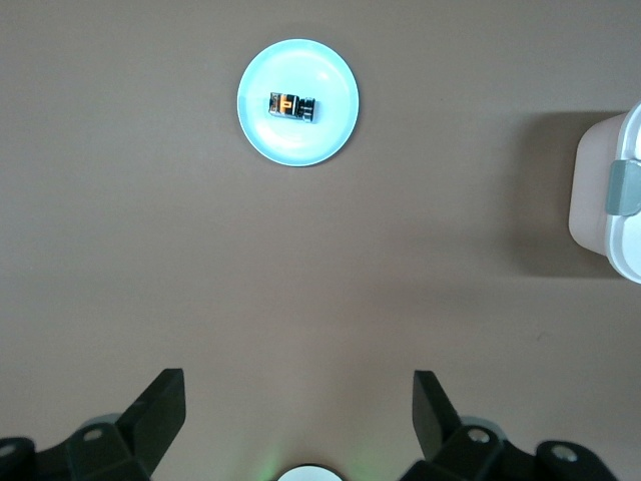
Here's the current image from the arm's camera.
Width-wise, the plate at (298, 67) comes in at 18.4cm.
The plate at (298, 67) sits 58.8cm from the camera.
